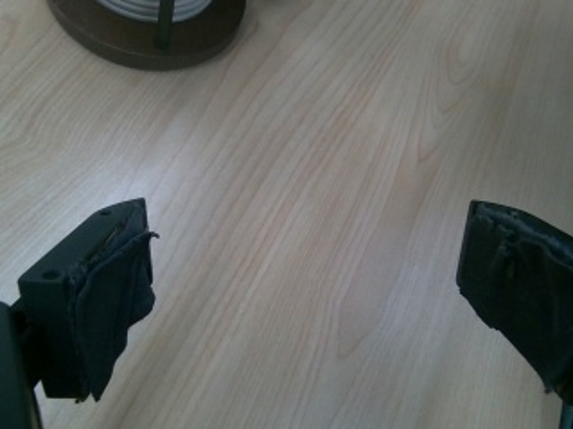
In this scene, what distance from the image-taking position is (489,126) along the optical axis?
27.4 centimetres

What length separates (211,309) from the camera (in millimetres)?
171

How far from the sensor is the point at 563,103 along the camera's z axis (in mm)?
313

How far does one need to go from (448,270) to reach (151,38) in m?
0.200

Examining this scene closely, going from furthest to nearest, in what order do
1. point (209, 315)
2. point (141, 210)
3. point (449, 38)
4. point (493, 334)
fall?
1. point (449, 38)
2. point (493, 334)
3. point (209, 315)
4. point (141, 210)

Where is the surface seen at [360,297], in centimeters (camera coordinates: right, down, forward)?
(3.7, 4.1, 19.8)

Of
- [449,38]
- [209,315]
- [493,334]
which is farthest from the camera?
[449,38]

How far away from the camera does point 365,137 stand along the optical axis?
234 millimetres

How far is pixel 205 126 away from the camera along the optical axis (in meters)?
0.201

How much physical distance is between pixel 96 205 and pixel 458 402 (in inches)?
7.80

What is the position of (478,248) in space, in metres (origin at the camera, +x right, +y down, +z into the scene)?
(0.038, 0.007, 0.079)

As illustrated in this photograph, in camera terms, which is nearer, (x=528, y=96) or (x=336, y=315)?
(x=336, y=315)

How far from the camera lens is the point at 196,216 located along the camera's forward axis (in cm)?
18.3

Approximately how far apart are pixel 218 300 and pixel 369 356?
7.8 centimetres

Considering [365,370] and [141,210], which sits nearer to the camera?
[141,210]

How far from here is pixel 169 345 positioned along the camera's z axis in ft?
0.526

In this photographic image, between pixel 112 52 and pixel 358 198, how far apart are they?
0.148 meters

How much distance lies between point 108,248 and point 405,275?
0.552ft

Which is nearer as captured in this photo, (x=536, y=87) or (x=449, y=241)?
(x=449, y=241)

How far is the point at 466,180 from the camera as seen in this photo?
250mm

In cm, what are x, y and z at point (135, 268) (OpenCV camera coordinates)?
(-3.5, 1.2, 8.8)

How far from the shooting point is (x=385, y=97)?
250mm

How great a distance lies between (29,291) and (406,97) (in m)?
0.245
